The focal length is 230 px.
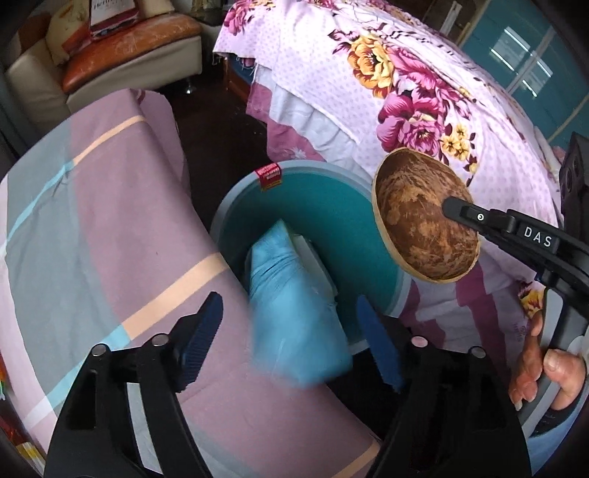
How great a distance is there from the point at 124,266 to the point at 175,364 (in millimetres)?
119

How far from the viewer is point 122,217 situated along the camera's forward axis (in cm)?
15.4

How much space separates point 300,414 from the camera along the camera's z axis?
128 mm

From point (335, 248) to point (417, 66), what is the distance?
35.0 centimetres

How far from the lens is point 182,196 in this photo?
0.573ft

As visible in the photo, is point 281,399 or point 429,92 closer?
point 281,399

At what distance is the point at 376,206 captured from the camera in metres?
0.13

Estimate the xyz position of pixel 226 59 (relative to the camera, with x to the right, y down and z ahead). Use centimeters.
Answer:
(-19.6, -57.2, 52.8)

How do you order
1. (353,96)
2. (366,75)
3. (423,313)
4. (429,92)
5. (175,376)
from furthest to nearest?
(423,313), (353,96), (366,75), (429,92), (175,376)

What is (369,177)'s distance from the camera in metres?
0.37

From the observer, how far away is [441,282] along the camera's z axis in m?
0.13

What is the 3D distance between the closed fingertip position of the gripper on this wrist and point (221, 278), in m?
0.05

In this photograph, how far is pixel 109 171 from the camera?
0.546 ft

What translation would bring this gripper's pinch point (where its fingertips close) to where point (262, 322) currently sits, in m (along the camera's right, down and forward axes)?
(-0.018, 0.025, 0.023)

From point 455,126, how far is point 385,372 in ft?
1.03

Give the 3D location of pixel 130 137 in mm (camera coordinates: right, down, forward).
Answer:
(-173, -112, 184)

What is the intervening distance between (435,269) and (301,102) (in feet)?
1.32

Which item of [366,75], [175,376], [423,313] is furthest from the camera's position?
[423,313]

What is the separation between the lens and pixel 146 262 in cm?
14.7

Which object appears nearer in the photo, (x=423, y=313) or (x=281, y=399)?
(x=281, y=399)

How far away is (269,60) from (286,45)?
74 mm

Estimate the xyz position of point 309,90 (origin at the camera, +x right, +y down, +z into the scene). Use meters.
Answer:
(0.039, -0.277, 0.353)

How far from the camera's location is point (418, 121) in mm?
244

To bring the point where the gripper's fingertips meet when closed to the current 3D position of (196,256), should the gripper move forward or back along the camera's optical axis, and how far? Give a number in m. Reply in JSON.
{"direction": "forward", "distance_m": 0.026}

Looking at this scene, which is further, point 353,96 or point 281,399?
point 353,96

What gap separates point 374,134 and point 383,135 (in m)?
0.01

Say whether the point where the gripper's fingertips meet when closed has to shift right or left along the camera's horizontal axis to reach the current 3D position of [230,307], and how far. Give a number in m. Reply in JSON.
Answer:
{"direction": "left", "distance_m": 0.040}
